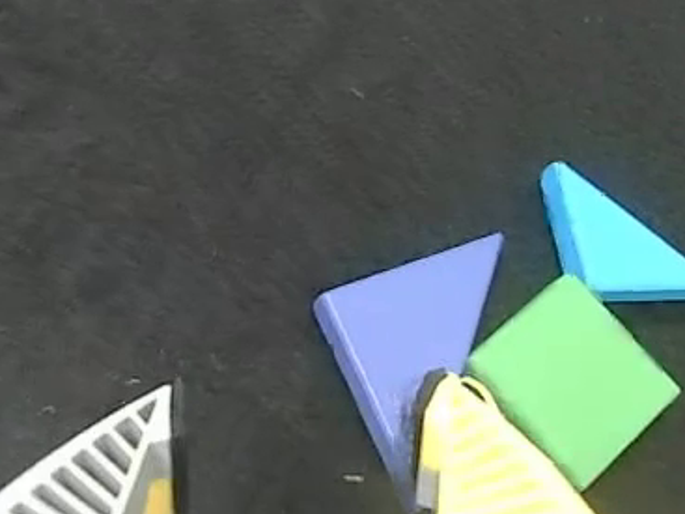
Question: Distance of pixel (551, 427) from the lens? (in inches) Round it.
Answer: About 7 in.

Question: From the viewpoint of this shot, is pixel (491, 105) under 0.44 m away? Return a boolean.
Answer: True

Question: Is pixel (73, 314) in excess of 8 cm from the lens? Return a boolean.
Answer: True

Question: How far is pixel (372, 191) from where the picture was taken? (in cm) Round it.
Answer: About 20 cm.

